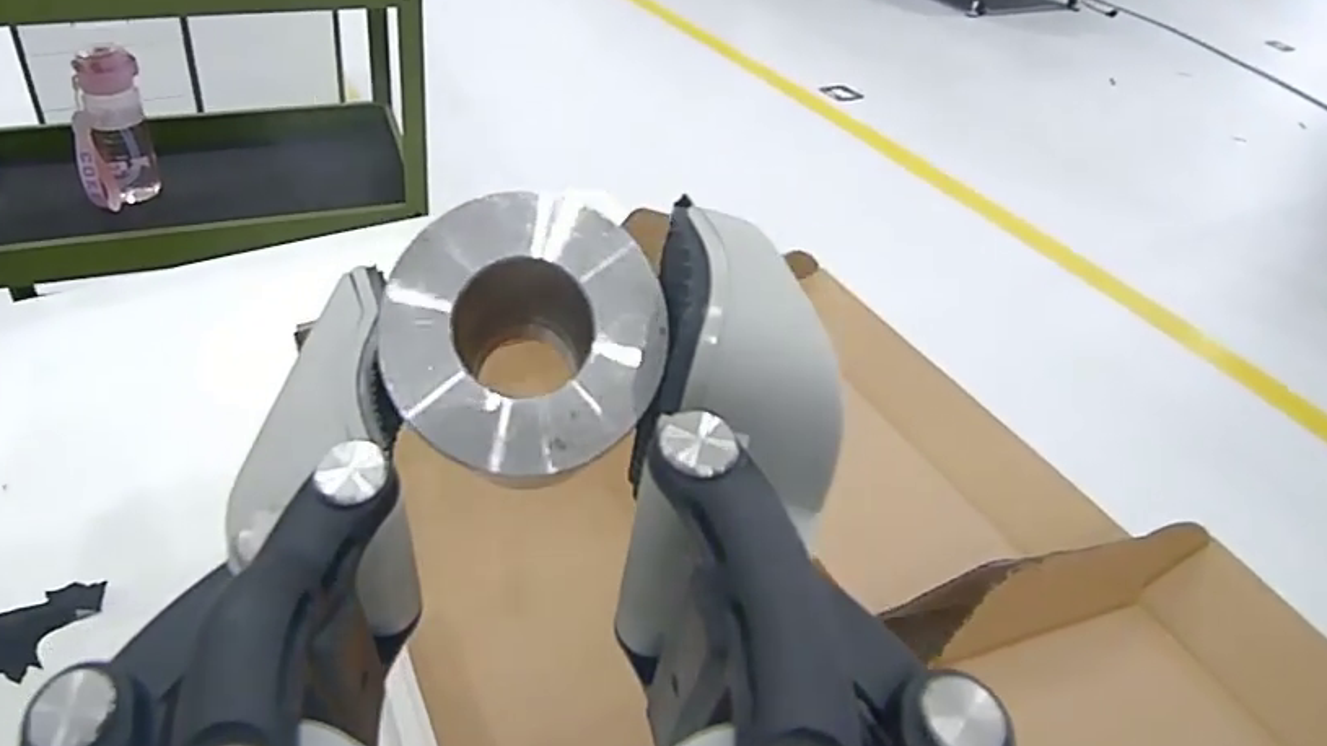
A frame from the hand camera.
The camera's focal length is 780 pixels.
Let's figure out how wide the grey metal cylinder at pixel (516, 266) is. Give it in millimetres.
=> From the image, the width of the grey metal cylinder at pixel (516, 266) is estimated at 41 millimetres.
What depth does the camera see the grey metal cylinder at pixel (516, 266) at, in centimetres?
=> The grey metal cylinder at pixel (516, 266) is at a depth of 11.5 centimetres.
